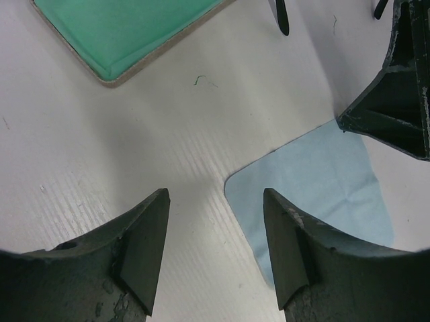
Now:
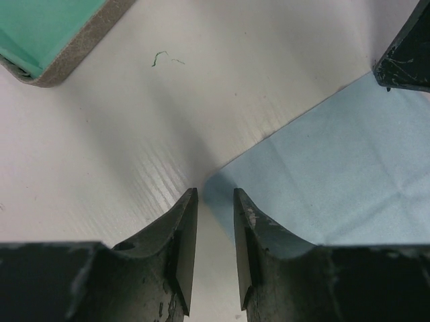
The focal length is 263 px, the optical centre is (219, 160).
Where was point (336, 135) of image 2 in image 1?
[313, 156]
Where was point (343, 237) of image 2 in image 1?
hidden
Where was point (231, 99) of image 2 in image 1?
[250, 121]
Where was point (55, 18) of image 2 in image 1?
[127, 34]
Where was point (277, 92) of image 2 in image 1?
[280, 121]
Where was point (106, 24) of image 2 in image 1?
[169, 48]
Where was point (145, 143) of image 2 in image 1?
[184, 145]
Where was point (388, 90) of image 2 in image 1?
[344, 132]
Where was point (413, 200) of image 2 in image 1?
[353, 204]
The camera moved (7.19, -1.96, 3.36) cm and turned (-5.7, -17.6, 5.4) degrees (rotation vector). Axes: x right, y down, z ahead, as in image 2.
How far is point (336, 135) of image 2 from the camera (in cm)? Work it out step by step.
Same point in image 1: (313, 156)
Lens distortion: small
Corrected for the turn = (313, 156) rotated by (5.7, 17.6, -5.4) degrees = (418, 111)
Disparity in x = 418 - 336 = 82 px
Pixels from centre = 418 - 219 = 199 px
Depth = (focal length × move right - pixels from centre × move ahead) / disparity = (263 × 7.19 - 199 × 3.36) / 82 = (1890.97 - 668.64) / 82 = 1222.33 / 82 = 14.9 cm
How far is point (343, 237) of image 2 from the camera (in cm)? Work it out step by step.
Same point in image 1: hidden, so can't triangulate
Depth ≈ 15.5 cm
